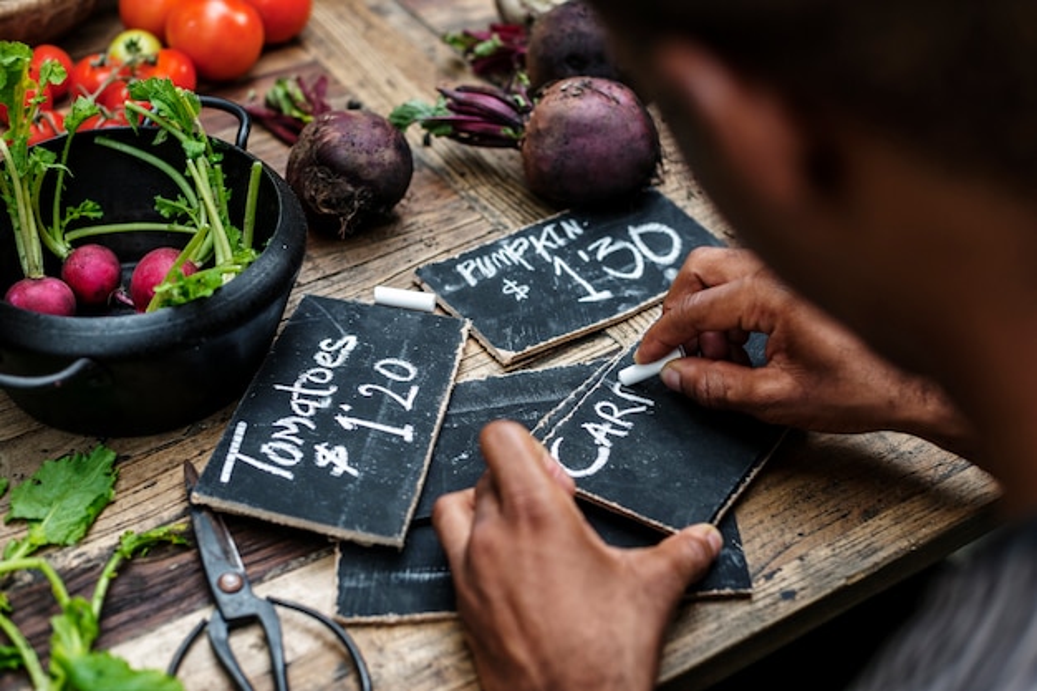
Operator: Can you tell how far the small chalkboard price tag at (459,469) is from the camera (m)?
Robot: 0.837 metres
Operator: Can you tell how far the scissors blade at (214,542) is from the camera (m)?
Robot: 0.797 metres
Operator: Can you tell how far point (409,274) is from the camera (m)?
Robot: 0.982 metres
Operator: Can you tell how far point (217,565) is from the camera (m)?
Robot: 0.786 metres
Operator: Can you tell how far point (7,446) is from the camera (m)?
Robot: 0.850 metres
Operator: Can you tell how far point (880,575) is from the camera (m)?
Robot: 0.820 metres
